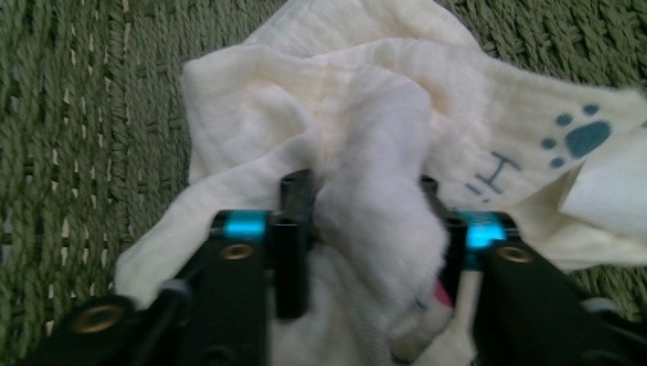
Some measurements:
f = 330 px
Prompt: Find the distance between the surface at <147, 22> and the camera.
Response: 15.5 centimeters

Prompt: How far away from the viewer does the surface at <142, 40> sit?
Response: 15.4 centimeters

Prompt: Quick check: how far is the surface at <147, 22> from the surface at <142, 40>?
Response: 0.9 centimeters

